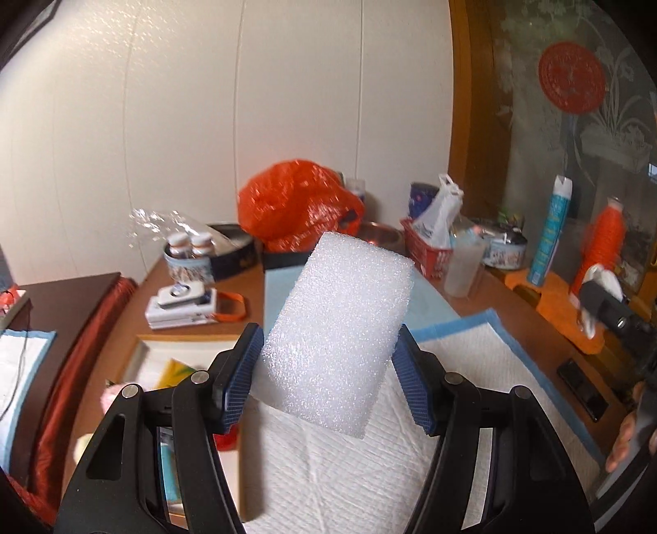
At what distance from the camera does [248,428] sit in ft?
0.885

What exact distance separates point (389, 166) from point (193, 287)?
72.4 centimetres

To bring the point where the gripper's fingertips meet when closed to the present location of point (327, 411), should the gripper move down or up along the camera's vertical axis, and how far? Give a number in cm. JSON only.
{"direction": "down", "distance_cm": 2.3}

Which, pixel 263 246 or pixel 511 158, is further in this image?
pixel 511 158

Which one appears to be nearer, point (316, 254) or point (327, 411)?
point (327, 411)

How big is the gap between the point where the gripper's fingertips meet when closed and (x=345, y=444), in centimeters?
22.5

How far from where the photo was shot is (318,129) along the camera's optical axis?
2.332 ft

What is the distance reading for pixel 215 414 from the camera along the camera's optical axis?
0.204 ft

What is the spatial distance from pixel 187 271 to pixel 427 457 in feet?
1.941

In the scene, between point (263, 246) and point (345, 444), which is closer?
point (345, 444)

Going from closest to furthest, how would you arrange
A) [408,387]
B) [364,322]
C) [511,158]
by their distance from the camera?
[408,387] → [364,322] → [511,158]

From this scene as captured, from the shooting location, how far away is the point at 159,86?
0.505m

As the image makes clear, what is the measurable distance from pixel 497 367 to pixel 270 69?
943 mm

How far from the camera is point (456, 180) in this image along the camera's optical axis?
2.717ft

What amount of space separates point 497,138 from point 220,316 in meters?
1.098

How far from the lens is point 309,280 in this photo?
0.114m

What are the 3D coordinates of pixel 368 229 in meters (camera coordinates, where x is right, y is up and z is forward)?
(0.128, 0.116, 0.741)

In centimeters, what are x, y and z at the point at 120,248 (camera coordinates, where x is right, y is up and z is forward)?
(-76.0, 7.6, 70.8)

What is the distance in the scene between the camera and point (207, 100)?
0.580 metres

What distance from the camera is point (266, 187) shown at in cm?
59.1

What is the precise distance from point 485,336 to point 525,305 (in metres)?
0.220

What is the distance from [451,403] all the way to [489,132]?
103.4cm

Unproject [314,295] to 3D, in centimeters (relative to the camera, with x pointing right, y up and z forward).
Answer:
(-0.5, -1.2, 11.0)

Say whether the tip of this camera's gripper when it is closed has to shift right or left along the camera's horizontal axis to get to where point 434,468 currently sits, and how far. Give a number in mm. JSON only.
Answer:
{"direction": "right", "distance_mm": 26}

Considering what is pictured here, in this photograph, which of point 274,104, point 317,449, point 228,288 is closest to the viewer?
point 317,449

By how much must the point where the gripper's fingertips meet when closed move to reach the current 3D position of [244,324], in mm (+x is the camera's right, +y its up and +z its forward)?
(-152, -69, 320)

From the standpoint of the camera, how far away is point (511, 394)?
0.199ft
